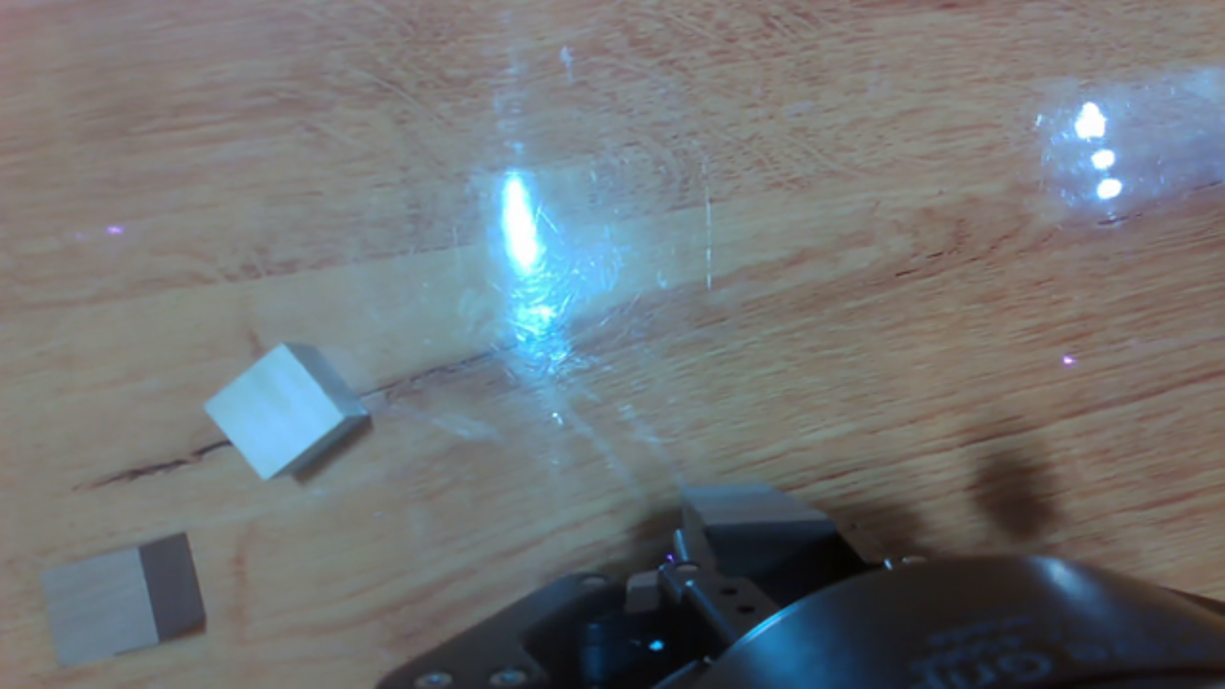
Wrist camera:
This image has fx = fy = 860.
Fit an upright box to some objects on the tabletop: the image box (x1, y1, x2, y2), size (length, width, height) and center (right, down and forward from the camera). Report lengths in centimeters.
wooden block: [42, 534, 205, 666]; [3.4, 2.9, 3.1]; [-14.9, 7.7, 27.2] cm

